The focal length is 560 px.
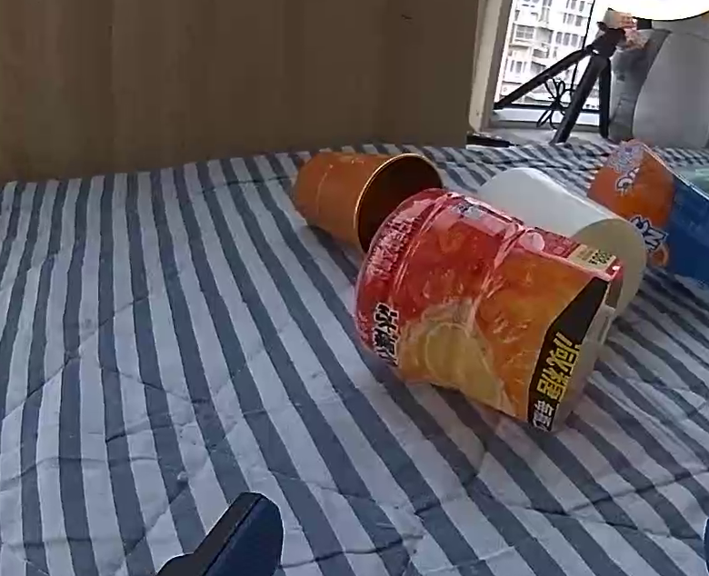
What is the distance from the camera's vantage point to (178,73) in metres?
0.493

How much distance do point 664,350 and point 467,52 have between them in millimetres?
426

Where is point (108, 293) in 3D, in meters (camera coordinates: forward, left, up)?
(0.315, 0.150, -0.001)

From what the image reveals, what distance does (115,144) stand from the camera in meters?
0.499

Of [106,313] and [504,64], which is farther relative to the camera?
[504,64]

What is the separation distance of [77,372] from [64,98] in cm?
33.3

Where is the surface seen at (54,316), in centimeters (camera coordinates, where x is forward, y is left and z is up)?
(29.6, 17.8, -1.2)

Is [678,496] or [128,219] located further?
[128,219]

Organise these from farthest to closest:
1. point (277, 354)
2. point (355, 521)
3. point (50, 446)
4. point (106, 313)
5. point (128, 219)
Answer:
point (128, 219) → point (106, 313) → point (277, 354) → point (50, 446) → point (355, 521)

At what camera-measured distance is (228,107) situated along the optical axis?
523mm

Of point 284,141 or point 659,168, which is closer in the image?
point 659,168

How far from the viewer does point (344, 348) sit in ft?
0.918

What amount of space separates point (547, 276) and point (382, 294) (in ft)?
0.217

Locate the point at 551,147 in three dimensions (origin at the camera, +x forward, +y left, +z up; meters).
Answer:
(0.607, -0.221, 0.167)

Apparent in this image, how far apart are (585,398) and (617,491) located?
5.8cm

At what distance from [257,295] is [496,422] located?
0.157 meters

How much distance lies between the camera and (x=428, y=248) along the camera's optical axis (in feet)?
0.717

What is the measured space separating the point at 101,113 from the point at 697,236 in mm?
512

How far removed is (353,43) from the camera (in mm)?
537

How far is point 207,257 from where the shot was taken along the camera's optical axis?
1.178 ft

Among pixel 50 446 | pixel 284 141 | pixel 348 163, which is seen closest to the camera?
pixel 50 446

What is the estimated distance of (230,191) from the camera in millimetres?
451

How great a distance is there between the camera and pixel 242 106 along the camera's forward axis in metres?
0.528
